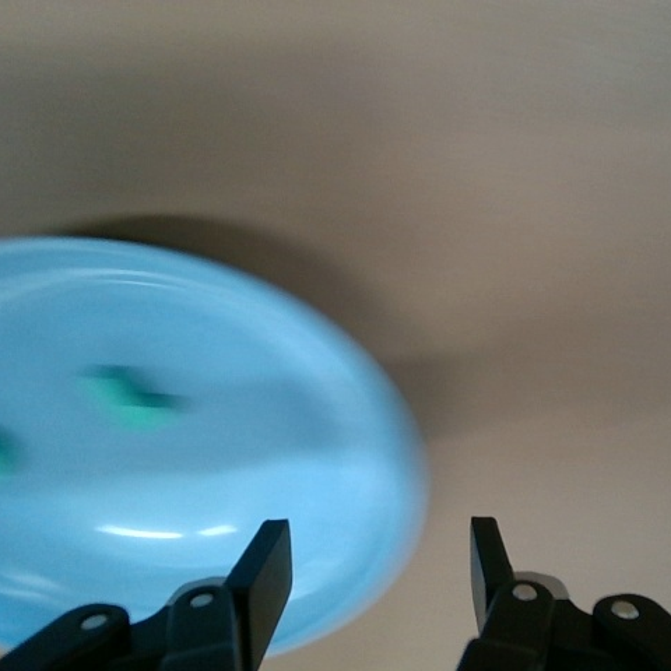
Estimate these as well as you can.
### How far do I shift left or right to line up with the round bright blue plate at (243, 406)?
left: 5.2 cm

### In the gripper frame, how far must I translate up or down so I'm aligned with the round bright blue plate at (243, 406)?
up: 3.6 cm

### depth of the round bright blue plate at (243, 406)
19.7 cm

